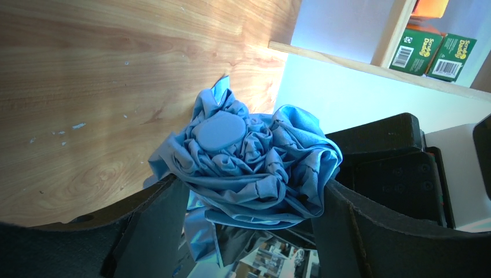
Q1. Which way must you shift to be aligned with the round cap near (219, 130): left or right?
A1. Measured against the claw, the round cap near (219, 130) lies left.

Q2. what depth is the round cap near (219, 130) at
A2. The camera sees the round cap near (219, 130) at a depth of 11.0 centimetres.

